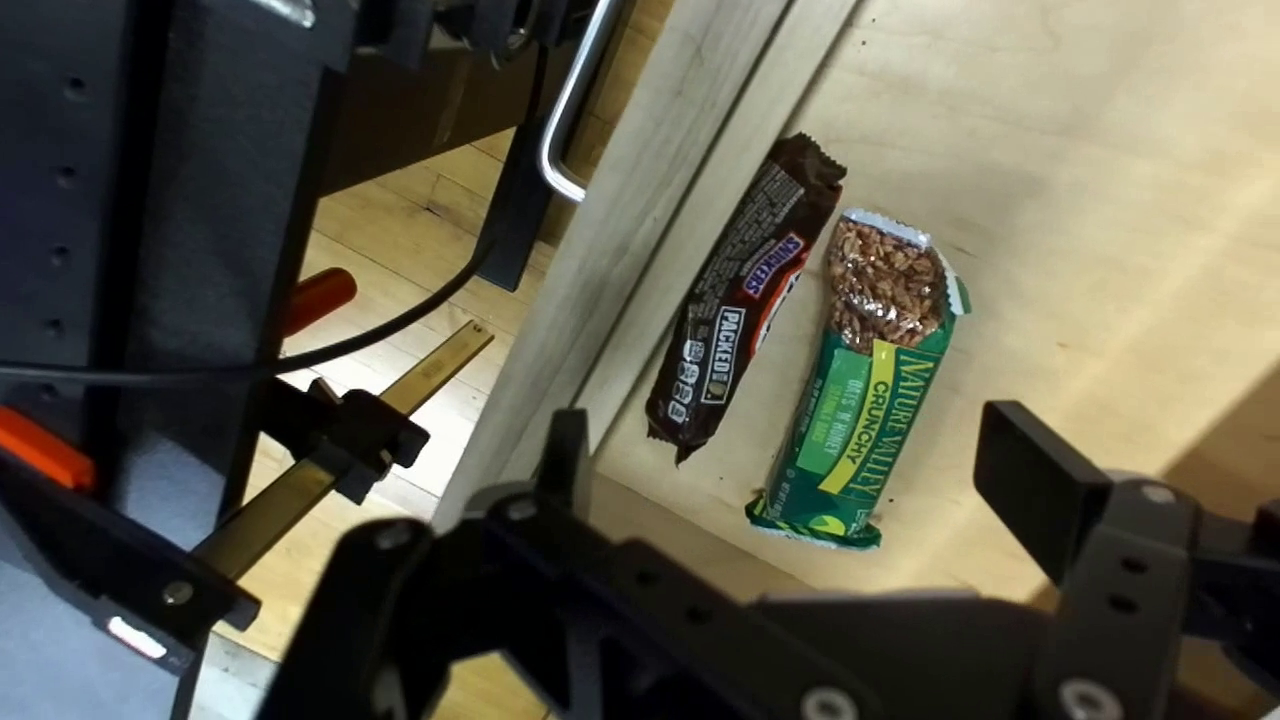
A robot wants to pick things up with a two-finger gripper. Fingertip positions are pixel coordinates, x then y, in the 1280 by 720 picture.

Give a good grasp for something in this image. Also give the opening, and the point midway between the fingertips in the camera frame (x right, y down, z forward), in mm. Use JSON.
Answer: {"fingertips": [[776, 373], [939, 403]], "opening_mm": 63, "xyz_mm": [82, 14, 285]}

